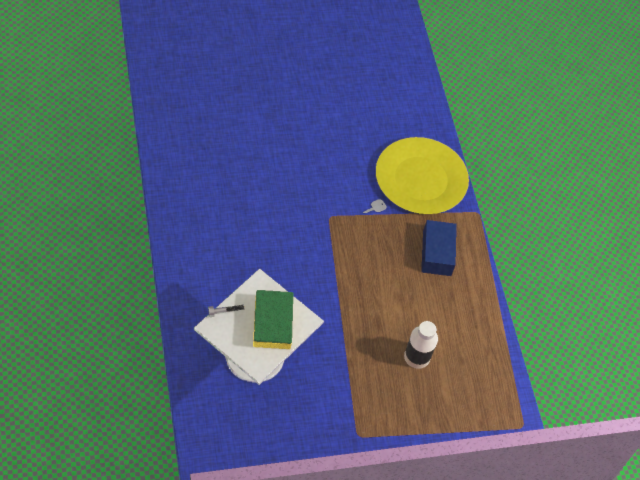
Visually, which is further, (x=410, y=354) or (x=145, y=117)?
(x=145, y=117)

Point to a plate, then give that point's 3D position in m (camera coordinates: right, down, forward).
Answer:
[422, 175], at (0.203, -0.128, 2.458)

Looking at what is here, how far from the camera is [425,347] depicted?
7.103ft

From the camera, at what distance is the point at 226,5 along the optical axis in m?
2.653

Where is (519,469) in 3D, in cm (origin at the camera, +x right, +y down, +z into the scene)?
(29.3, 33.8, 182.3)

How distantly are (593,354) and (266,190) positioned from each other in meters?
1.268

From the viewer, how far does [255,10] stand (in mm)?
2654

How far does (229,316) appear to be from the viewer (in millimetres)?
2108

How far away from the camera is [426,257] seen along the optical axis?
2.311 meters

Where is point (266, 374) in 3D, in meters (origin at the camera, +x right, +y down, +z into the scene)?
(-0.089, 0.223, 2.057)

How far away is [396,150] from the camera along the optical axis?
2475mm

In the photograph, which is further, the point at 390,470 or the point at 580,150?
the point at 580,150

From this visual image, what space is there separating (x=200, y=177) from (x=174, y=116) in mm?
157

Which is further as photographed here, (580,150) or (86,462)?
(580,150)

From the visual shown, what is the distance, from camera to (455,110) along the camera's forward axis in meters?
3.679

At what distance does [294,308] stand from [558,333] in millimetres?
1359

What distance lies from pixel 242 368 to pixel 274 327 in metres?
0.087

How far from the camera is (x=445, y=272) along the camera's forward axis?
2.332m

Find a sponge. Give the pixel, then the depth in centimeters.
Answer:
(273, 319), 208.4 centimeters
